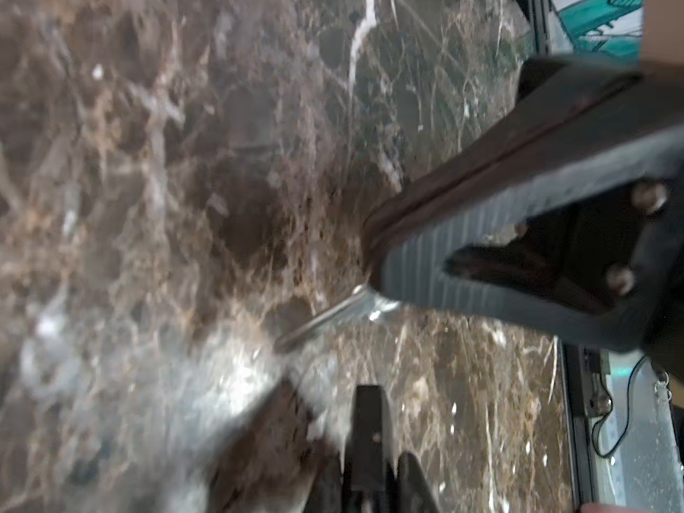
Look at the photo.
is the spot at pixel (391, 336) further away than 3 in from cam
Yep.
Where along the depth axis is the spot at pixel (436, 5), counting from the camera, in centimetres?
~21.6 cm.
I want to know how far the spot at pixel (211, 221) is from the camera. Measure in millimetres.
~104 mm.
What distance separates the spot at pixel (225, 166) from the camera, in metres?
~0.109 m.
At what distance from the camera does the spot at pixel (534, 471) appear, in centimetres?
~21.4 cm.
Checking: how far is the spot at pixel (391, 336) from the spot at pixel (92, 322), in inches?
~3.8 in.
